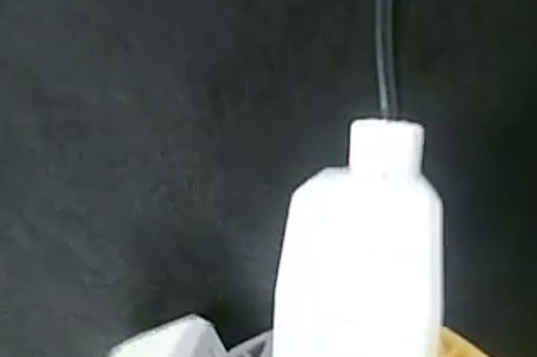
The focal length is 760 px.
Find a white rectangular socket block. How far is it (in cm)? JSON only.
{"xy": [352, 349], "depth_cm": 9.9}
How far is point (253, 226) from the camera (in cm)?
15.2
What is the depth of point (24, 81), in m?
0.15
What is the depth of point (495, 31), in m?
0.14
